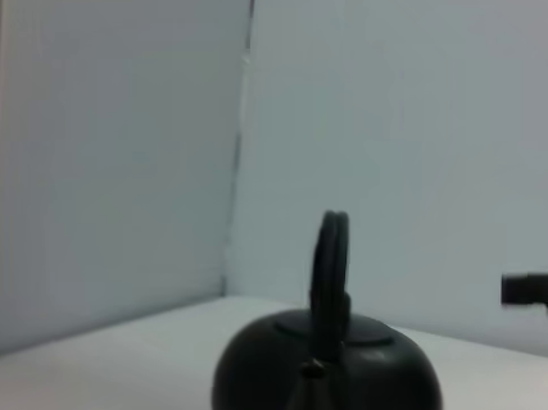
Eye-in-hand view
Input: Compared with the teapot seen at 327,404, is point 318,78 closer to the camera? Yes or no?
Output: no
Input: What's the z-distance of point 235,319 from the camera? Report lengths in m. Just the number.
Output: 0.848
Input: Point 223,10 — depth? Report lengths in m. Just the number.
Output: 0.893
Input: How do point 445,352 and point 256,188 compare, which is closer to the camera?
Output: point 445,352
Input: Depth to point 456,117, please. Report lengths in m. Just the number.
Output: 0.864
